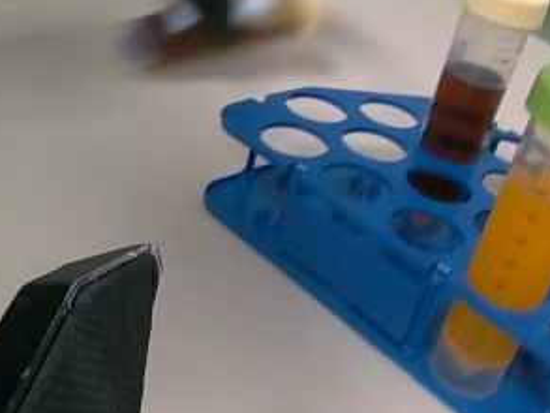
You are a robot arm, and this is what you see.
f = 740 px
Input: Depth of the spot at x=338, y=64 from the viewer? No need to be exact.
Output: 48 centimeters from the camera.
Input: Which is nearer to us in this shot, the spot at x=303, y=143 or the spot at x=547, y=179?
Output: That's the spot at x=547, y=179.
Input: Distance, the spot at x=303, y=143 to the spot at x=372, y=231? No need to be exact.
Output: Around 11 centimeters, point to point.
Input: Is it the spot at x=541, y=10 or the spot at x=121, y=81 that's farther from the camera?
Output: I'd go with the spot at x=121, y=81.
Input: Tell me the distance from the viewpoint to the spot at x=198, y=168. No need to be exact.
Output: About 35 centimeters from the camera.
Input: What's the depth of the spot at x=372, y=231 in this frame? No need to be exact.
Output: Close to 26 centimeters.
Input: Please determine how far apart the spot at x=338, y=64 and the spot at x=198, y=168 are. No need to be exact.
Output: Straight line: 17 centimeters.
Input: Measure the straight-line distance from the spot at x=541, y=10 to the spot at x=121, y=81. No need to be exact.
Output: Looks like 21 centimeters.
